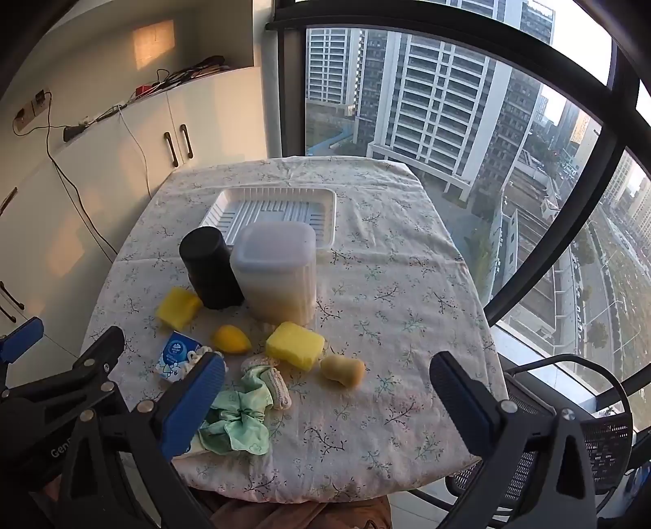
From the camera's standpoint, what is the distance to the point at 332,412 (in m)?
0.30

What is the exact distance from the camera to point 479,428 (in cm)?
6.5

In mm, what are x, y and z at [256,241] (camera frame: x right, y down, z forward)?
(-89, -53, 311)

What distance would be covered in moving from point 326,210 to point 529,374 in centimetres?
109.5

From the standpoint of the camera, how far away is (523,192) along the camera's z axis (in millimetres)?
626

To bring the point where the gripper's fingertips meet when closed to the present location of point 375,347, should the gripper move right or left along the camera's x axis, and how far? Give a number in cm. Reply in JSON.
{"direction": "right", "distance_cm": 7.2}

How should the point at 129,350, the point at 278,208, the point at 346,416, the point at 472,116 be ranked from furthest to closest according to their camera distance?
the point at 472,116 > the point at 278,208 > the point at 129,350 > the point at 346,416

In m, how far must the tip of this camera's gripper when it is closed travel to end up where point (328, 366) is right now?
0.20

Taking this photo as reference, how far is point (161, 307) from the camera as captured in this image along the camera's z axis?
35.1 cm

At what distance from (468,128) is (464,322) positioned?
70.3 centimetres

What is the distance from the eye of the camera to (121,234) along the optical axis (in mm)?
590

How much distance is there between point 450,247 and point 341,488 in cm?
48.4

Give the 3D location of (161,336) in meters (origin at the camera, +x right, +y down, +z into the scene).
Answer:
(-0.276, 0.090, 0.348)

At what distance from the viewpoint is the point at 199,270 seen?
317mm

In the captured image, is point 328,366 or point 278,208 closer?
point 328,366

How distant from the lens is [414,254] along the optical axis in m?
0.48

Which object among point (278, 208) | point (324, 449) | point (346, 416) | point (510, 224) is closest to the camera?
point (324, 449)

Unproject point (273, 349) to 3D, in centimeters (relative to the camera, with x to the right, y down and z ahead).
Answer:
(-6.8, 8.6, 31.2)

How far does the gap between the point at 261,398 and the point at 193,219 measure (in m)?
0.45

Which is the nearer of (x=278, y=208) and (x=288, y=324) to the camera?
(x=288, y=324)

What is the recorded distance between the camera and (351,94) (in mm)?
789

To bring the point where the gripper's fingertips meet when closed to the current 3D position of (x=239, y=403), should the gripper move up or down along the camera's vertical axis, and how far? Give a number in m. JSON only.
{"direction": "down", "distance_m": 0.110}

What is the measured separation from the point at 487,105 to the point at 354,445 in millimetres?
965

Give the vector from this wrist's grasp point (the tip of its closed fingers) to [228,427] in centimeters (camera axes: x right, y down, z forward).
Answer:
(-11.5, 13.2, 11.0)

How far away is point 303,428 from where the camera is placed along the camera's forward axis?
0.28 metres

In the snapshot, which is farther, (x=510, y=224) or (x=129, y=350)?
(x=510, y=224)

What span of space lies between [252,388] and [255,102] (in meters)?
0.97
